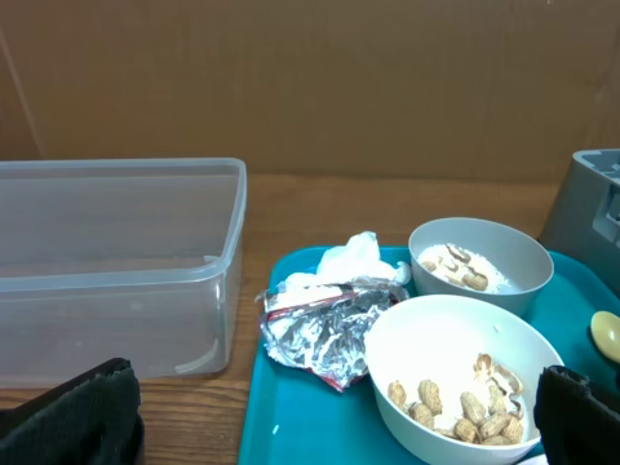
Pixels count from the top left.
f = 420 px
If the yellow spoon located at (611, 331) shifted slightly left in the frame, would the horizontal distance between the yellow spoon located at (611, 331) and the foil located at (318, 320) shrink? yes
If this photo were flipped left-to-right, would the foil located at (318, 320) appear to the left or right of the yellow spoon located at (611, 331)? right
